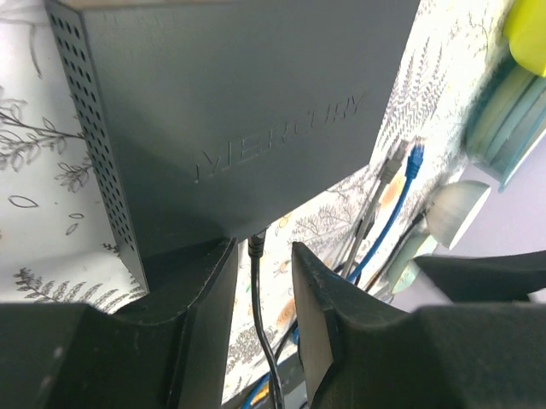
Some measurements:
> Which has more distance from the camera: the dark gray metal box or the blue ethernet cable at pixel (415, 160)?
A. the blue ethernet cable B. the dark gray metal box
A.
